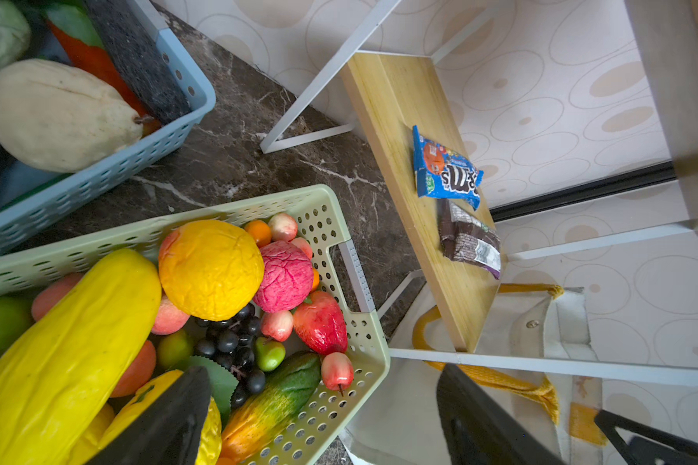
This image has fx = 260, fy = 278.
Relative to where the hand is now, is the white fabric grocery bag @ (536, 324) left or right?
The answer is right.

With 10 cm more along my pointing direction, would I still be short of the green basket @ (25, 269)? Yes or no?
No.

What is the remaining forward travel for the fingers to reach the white fabric grocery bag? A rough figure will do.
I'd say 14 cm.

which way to nudge the arm for the green basket, left or right
Left, I think.

